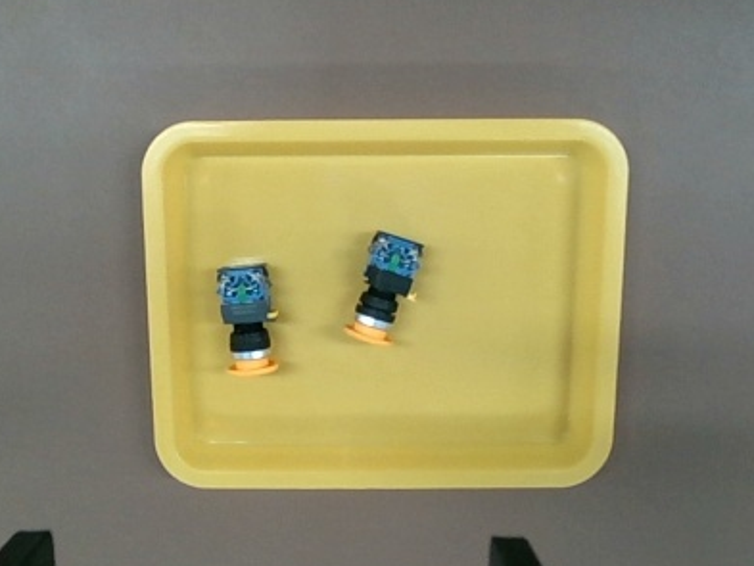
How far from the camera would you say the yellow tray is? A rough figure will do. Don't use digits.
fifty-six centimetres
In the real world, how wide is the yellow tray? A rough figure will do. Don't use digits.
thirty-three centimetres
